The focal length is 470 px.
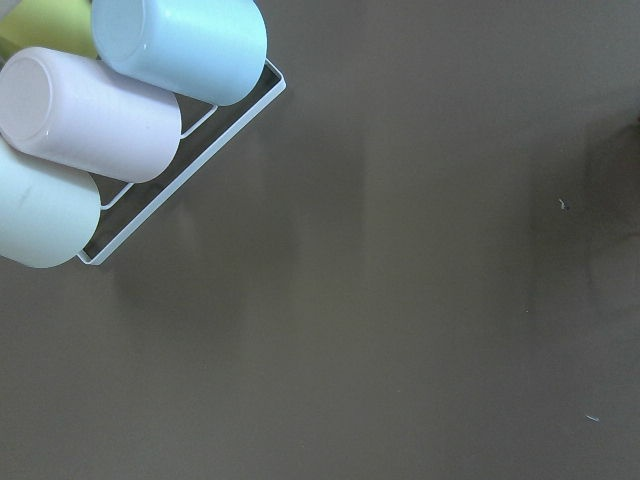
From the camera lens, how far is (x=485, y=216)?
1.231ft

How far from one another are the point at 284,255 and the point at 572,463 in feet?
0.89

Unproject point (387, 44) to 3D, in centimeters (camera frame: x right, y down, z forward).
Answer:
(5.8, -17.1, 40.2)

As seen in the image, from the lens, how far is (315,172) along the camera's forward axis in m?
0.39

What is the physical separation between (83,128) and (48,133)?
0.70 inches

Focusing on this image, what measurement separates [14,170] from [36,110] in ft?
0.12

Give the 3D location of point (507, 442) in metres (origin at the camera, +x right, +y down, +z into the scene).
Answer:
(0.142, 0.152, 0.352)

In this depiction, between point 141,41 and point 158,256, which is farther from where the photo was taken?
point 158,256

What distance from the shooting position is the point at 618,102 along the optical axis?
0.38 m

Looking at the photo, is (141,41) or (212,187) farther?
(212,187)

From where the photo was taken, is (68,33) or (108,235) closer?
(68,33)

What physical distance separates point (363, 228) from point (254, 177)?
0.338 ft

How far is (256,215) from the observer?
1.290ft

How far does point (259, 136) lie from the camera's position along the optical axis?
0.40m

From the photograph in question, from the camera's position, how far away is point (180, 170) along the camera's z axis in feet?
1.32

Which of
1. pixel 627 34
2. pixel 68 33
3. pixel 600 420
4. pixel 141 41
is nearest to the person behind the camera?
pixel 141 41

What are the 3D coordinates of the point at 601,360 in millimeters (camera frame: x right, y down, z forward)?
(214, 90, 353)

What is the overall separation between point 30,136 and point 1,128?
0.061ft

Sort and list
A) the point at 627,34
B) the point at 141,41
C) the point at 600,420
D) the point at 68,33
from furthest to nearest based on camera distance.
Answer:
the point at 627,34 > the point at 600,420 > the point at 68,33 > the point at 141,41

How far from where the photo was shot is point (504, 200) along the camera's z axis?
37.5 centimetres

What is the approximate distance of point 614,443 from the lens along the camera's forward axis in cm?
34.5

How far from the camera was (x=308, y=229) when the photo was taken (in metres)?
0.39

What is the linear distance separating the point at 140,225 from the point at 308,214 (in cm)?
14.6
